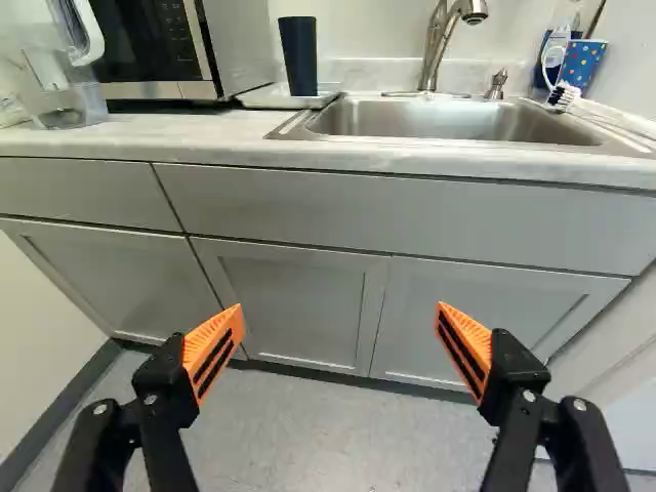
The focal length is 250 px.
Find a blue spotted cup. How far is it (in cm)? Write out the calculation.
Pixel: (584, 55)
Endpoints: (564, 53), (596, 69)
Size in pixels = sqrt((596 - 564)**2 + (69 - 53)**2) = 36 px
Physical size ~ 8.2 cm
Distance = focal length * physical size / size in pixels = 250 * 8.2 / 36 = 56.9 cm
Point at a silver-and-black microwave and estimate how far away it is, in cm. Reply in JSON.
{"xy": [201, 50], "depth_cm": 48.0}
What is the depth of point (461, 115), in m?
0.703
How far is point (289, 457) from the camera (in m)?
0.750
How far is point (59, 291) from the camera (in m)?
0.808
